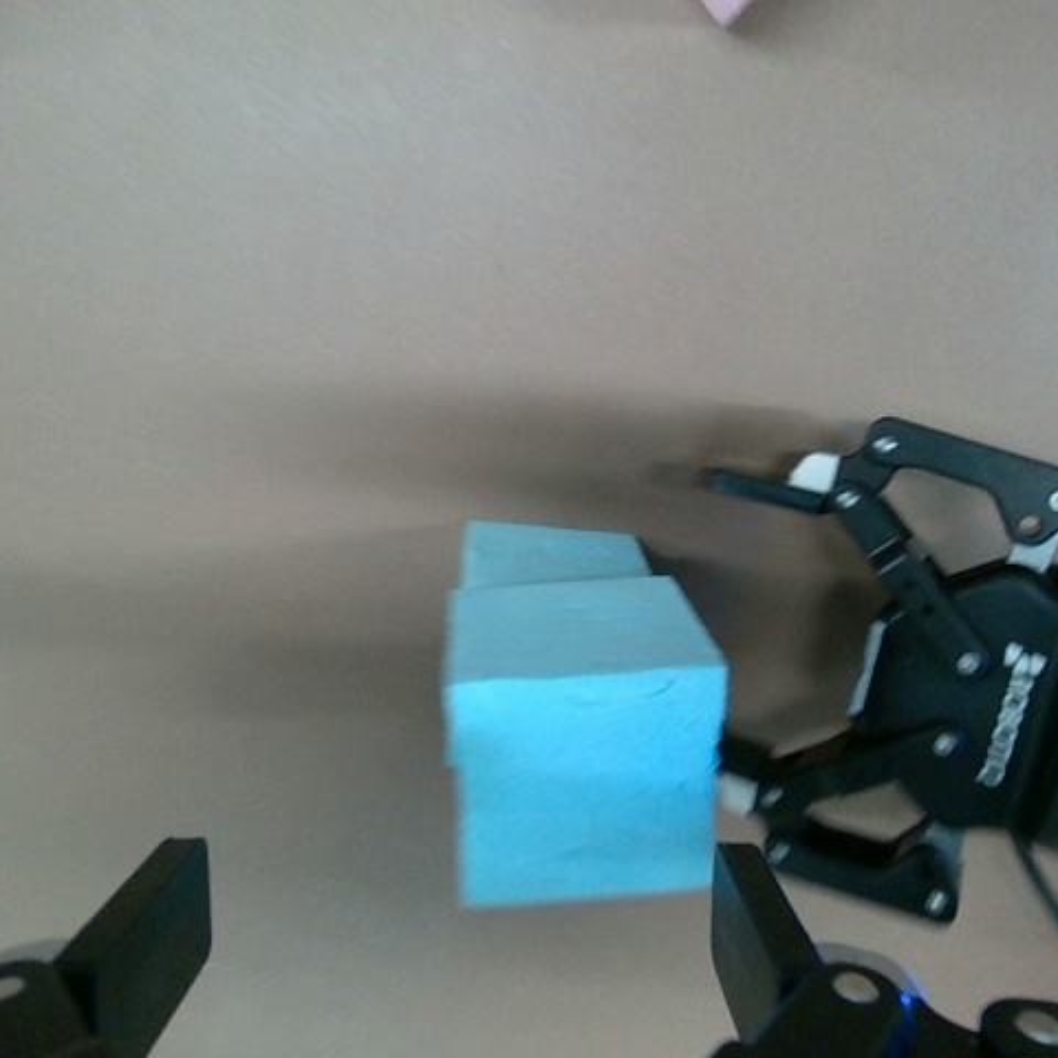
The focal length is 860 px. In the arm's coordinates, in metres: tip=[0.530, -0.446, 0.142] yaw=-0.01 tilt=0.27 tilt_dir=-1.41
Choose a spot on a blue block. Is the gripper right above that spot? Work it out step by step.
Blue block: at (503, 552)
Spot straight below the gripper: (465, 760)
Error right in the image ≈ 0.013 m
Error up in the image ≈ 0.015 m
Image right, in the arm's axes = (cos(yaw), sin(yaw)) = (cos(-0.01), sin(-0.01)) = (1.000, -0.010)
Image up, in the arm's axes = (-sin(yaw), cos(yaw)) = (0.010, 1.000)
Move = error right · image right + error up · image up = 0.013 · (1.000, -0.010) + 0.015 · (0.010, 1.000) = (0.013, 0.015) m
New position = tip + move = (0.530, -0.446) + (0.013, 0.015) = (0.543, -0.431) m
Length of the move = √(0.013² + 0.015²) = 0.01985 m
Lined up (within 0.02 m)? 0.01985 < 0.02, so yes
